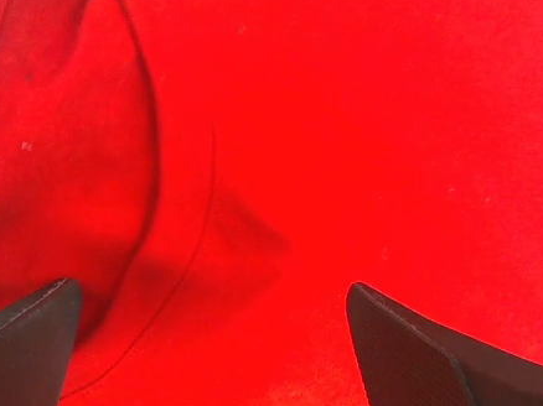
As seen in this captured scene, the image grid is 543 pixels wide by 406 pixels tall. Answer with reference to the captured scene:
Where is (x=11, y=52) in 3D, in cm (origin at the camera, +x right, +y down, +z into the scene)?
(-6.5, -3.8, 11.6)

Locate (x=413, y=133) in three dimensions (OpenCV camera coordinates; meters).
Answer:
(0.047, -0.023, 0.170)

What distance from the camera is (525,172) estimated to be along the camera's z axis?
0.644ft

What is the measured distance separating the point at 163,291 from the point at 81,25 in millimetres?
82

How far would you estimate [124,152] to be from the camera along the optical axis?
5.29 inches

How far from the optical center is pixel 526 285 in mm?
217

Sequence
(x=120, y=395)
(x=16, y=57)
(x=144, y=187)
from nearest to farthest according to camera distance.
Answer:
(x=16, y=57), (x=144, y=187), (x=120, y=395)

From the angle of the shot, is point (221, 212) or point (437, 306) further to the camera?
point (437, 306)

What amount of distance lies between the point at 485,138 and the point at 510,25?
37 mm

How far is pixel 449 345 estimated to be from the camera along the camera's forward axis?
9.7 centimetres

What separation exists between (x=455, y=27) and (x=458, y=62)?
0.011 metres

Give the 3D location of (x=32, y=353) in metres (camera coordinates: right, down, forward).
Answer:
(-0.056, 0.035, 0.106)

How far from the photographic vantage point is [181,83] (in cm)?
13.4

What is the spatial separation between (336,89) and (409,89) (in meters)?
0.026

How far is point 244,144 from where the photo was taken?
14.8 centimetres

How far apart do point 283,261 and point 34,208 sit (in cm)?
8.2

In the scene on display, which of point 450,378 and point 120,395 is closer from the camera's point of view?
point 450,378

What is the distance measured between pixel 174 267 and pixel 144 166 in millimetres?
35

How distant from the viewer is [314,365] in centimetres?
18.6

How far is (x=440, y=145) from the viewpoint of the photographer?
17.7 cm

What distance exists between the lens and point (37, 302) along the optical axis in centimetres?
11.5

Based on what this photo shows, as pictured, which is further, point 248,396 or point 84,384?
point 248,396

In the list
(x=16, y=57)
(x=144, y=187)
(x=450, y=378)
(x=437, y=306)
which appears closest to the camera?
(x=450, y=378)
